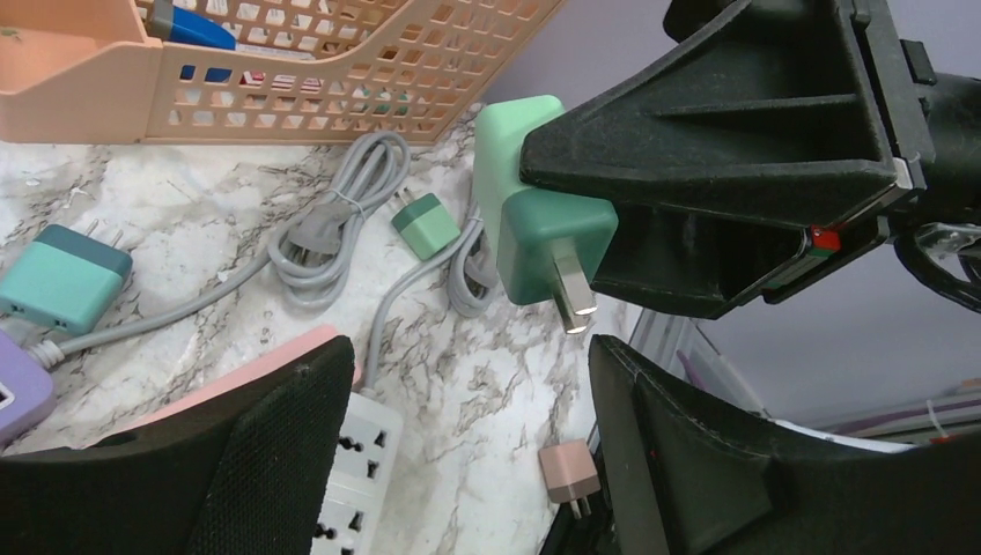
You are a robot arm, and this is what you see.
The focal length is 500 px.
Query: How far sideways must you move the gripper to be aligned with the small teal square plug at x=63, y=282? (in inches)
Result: 8.3 in left, more or less.
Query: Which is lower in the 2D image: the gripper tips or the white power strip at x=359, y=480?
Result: In the 2D image, the white power strip at x=359, y=480 appears lower than the gripper tips.
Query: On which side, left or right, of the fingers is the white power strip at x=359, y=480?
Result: Should be left.
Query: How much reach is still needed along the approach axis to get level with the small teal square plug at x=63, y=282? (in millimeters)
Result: Approximately 81 mm.
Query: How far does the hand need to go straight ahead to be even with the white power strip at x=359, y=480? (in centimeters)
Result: About 2.0 cm.
